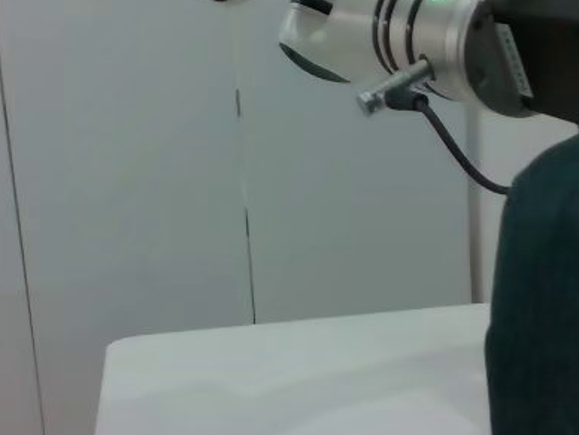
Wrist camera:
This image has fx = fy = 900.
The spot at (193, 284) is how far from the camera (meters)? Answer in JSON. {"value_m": 1.46}
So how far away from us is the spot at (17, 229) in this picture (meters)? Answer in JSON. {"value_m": 1.44}
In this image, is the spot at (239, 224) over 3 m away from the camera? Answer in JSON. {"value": false}
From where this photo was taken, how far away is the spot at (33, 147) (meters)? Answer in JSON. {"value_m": 1.41}
